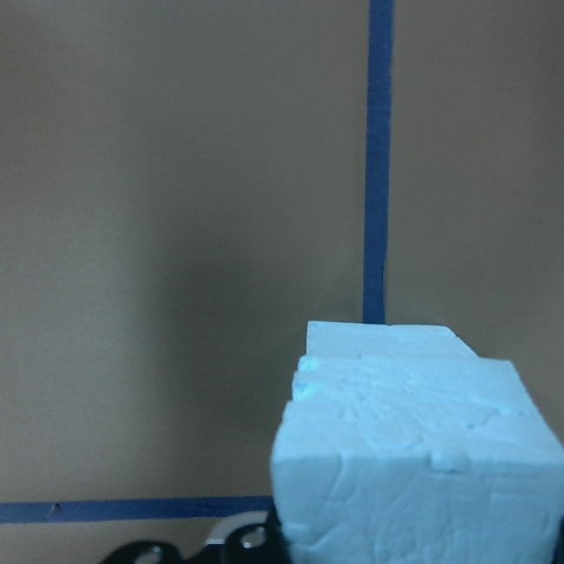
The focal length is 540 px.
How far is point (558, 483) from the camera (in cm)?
11.2
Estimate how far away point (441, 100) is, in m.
0.224
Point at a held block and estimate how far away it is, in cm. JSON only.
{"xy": [422, 458], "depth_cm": 11.3}
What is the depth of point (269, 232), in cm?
22.8
